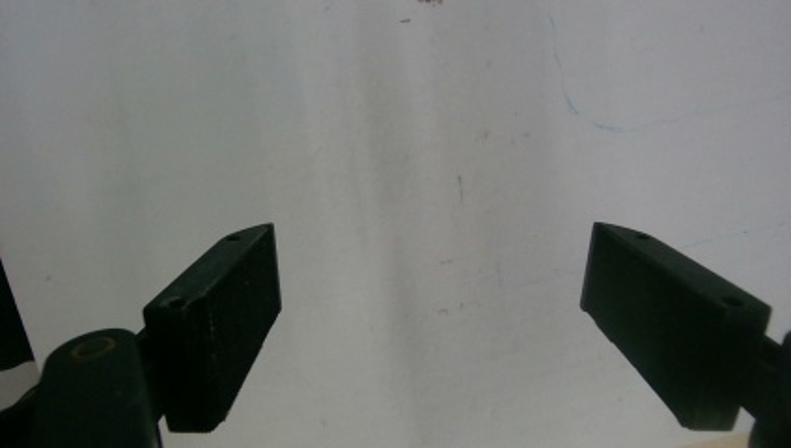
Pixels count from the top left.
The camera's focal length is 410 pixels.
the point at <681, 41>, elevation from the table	0.000 meters
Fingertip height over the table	0.100 meters
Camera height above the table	0.210 meters
